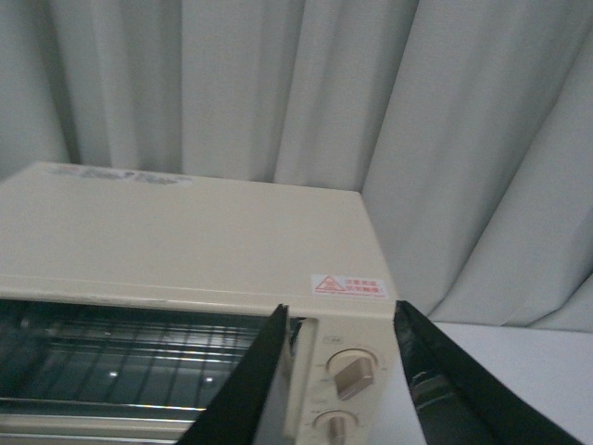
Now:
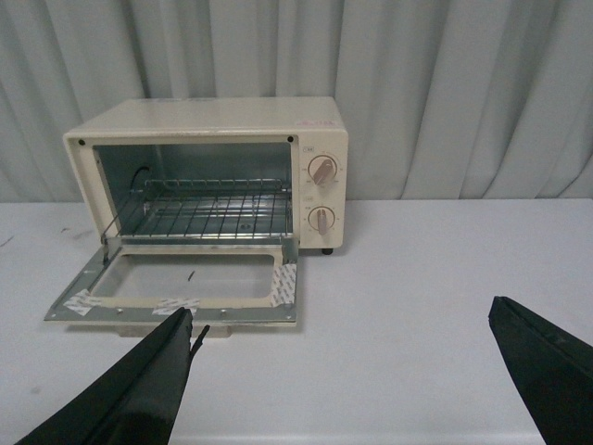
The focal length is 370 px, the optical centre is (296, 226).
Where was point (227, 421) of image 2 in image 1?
out of view
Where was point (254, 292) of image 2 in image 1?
hidden
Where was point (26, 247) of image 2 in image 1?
out of view
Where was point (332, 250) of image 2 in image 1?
hidden
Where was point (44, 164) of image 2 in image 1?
out of view
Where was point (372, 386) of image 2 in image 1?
out of view
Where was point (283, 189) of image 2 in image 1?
hidden
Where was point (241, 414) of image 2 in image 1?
out of view
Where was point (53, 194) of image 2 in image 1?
out of view
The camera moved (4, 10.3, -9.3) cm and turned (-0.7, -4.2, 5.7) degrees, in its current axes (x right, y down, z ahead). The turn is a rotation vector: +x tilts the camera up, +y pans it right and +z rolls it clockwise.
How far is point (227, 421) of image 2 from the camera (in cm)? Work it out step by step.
Match in image 1: out of view, so can't triangulate
Depth: about 34.2 cm
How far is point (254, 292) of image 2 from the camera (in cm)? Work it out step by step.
Match in image 1: hidden, so can't triangulate
Depth: about 48.8 cm
